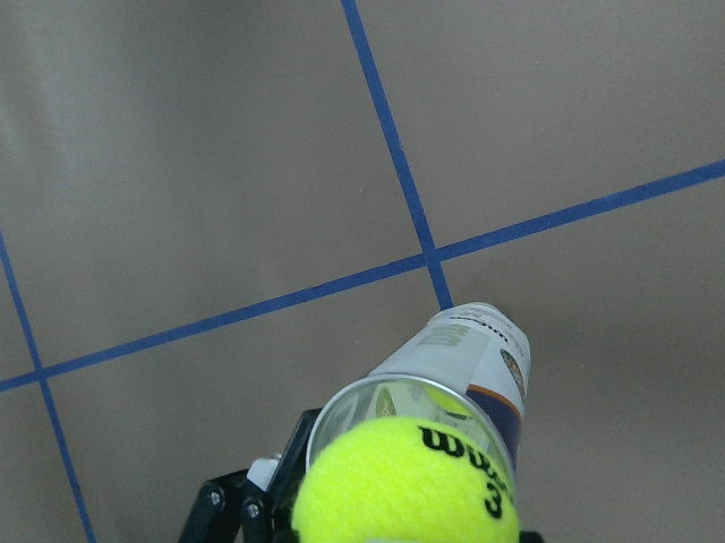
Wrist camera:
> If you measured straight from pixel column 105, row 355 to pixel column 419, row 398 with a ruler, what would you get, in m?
about 0.395 meters
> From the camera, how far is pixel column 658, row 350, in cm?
about 34.9 centimeters
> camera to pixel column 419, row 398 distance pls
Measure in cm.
about 18.4 centimeters
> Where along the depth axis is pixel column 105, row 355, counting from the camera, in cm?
about 48.2 centimeters
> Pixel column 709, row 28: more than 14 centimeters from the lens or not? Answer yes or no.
yes
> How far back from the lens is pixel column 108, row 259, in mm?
about 471 millimeters
